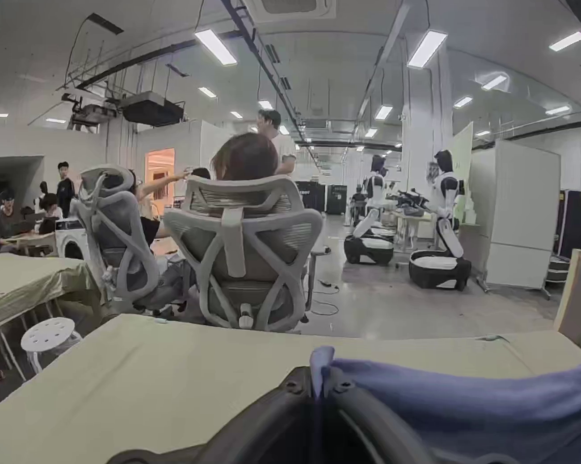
1. what is distance of the surface at [322, 175] to the camera
~7.59 m
2. what is distance of the surface at [408, 176] to the camera
~5.13 m
3. what is distance of the surface at [339, 159] to the camera
~7.44 m
4. what is distance of the surface at [128, 234] to the camera
~1.11 m
5. what is distance of the surface at [125, 405] to the camera
~0.45 m
6. what is distance of the surface at [160, 120] to the camera
~5.85 m
